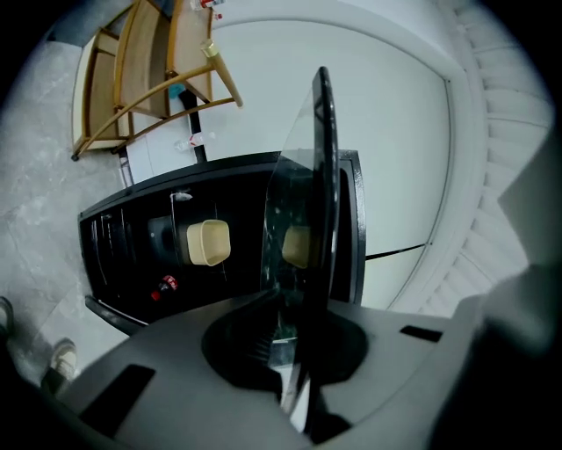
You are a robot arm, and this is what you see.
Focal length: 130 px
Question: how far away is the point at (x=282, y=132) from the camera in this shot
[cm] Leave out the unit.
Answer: 65.5

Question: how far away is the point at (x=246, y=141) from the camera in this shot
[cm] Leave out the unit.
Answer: 65.8

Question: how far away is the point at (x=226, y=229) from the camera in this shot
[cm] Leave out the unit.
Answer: 41.9

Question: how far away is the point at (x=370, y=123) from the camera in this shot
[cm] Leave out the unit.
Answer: 62.8

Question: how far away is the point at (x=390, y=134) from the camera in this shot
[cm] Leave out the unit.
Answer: 65.1

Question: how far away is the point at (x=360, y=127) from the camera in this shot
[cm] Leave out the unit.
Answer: 64.3

